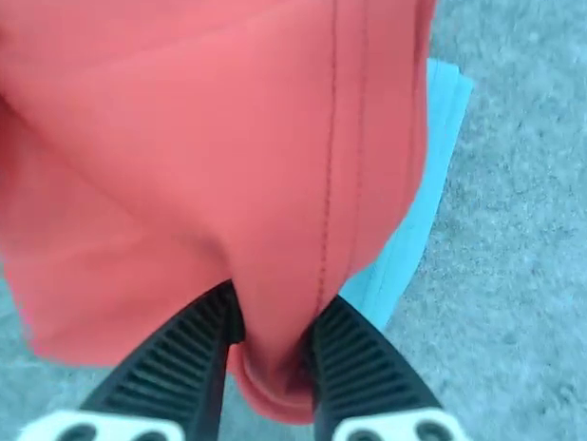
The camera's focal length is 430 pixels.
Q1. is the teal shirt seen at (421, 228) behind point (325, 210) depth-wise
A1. yes

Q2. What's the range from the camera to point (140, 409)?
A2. Point (140, 409) sits about 8.1cm away.

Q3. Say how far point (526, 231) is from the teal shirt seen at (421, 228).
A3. Around 7.6cm, point to point.

